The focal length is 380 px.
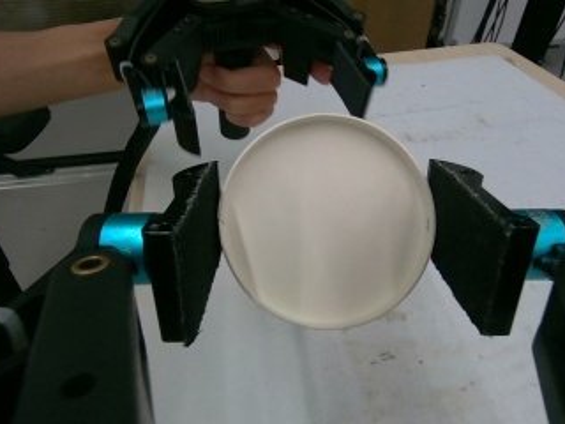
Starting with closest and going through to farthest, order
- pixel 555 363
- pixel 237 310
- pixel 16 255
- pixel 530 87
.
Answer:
pixel 555 363, pixel 237 310, pixel 530 87, pixel 16 255

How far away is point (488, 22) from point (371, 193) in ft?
4.49

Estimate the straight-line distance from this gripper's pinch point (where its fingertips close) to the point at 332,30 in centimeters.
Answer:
14.4

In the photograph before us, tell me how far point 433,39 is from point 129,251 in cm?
221.0

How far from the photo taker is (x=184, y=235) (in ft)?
0.26

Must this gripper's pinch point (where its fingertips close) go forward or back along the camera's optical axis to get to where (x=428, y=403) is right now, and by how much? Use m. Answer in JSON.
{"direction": "forward", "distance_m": 0.105}

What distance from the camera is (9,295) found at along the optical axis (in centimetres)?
58.2

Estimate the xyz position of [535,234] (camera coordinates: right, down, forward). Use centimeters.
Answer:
(4.8, 0.4, 7.1)

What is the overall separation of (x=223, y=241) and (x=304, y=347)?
17.4cm

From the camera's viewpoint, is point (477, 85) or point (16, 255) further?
point (16, 255)

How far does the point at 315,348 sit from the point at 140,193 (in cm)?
22.6

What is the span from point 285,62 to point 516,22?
1.53 metres

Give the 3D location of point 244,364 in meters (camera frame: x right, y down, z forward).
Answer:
(-0.024, 0.096, 0.242)

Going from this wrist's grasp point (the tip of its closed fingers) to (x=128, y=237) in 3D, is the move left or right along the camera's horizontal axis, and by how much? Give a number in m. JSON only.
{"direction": "left", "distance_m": 0.044}

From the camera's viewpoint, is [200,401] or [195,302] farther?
[200,401]

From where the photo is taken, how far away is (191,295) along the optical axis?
8.3cm

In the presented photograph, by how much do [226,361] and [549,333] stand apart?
0.21 meters

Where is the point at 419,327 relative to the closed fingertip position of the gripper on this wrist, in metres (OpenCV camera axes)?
(0.079, 0.068, 0.140)

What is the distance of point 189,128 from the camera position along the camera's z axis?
0.17 metres

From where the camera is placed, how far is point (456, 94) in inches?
19.04

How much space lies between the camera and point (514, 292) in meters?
0.08

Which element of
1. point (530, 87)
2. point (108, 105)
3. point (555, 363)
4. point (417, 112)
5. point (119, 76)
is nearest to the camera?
point (555, 363)

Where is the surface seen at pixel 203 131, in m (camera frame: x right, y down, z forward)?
(-0.090, -0.093, 0.444)

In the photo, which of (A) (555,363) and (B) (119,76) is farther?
(B) (119,76)

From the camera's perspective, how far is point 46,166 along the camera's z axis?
1.51 meters

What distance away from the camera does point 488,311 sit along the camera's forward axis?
0.08 metres

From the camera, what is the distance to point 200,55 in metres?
0.21
